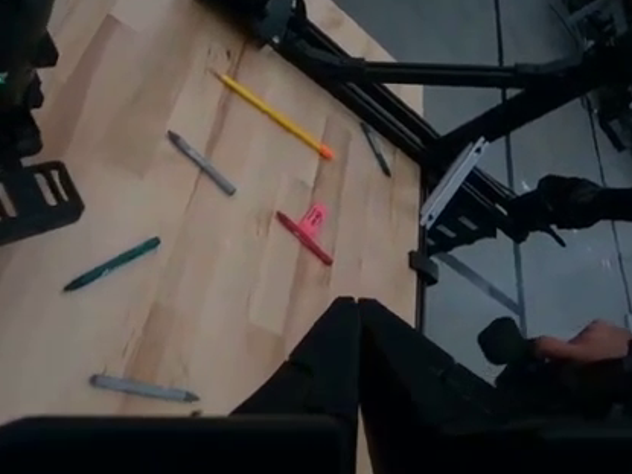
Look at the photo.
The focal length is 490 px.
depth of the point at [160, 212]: 44.7 cm
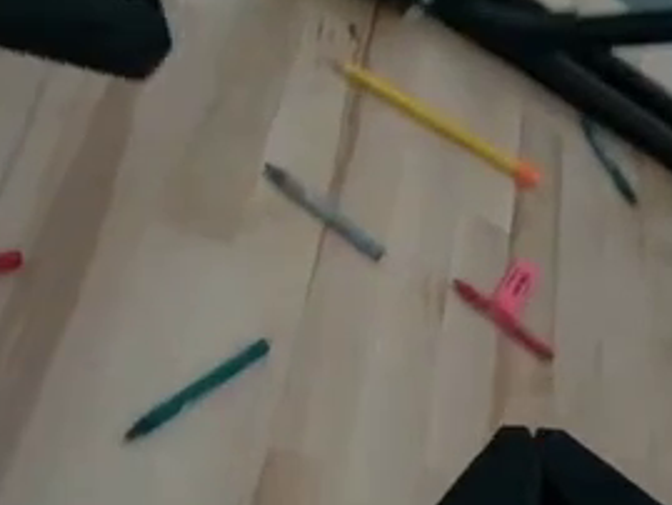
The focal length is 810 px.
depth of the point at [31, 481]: 36.7 cm
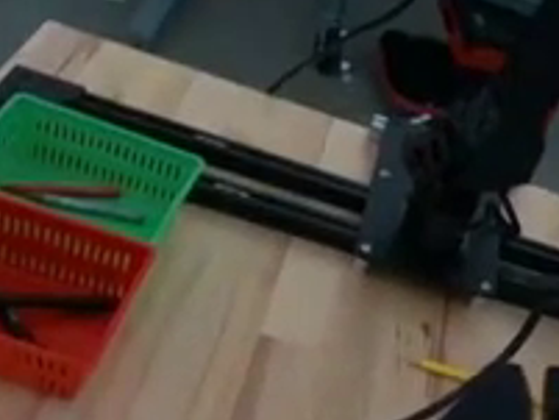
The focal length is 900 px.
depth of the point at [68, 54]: 89.5 cm
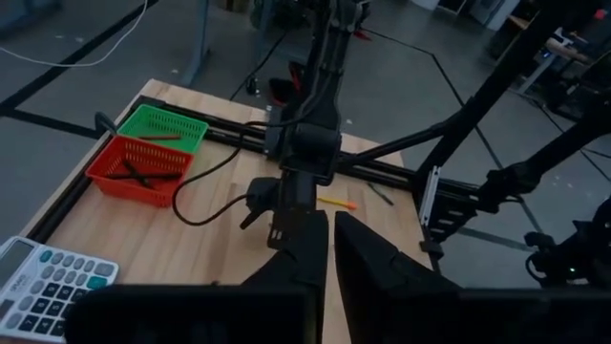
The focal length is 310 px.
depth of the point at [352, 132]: 257.4 cm
